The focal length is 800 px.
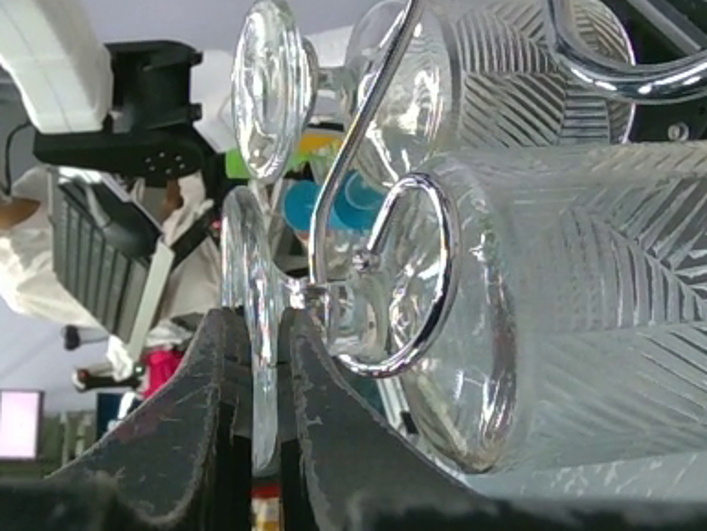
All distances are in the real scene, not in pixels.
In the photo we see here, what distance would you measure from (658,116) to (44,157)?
1.441 feet

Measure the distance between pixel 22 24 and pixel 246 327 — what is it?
1.334 feet

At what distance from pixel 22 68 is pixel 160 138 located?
4.53 inches

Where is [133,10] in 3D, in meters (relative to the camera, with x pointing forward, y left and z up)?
(0.781, 0.226, 0.261)

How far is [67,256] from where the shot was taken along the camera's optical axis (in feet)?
3.23

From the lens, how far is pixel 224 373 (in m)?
0.10

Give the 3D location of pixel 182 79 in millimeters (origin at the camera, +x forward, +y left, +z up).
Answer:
(582, 129, 140)

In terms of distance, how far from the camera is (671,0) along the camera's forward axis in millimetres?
568

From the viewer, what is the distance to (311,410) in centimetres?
9.3

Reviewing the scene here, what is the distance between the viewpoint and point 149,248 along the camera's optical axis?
0.83 m

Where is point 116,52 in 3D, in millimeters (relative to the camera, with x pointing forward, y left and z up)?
(585, 182, 163)

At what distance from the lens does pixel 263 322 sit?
0.13 m

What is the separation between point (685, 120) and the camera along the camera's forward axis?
536 mm

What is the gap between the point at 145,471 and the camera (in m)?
0.07

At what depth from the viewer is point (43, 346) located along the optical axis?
3.55 metres
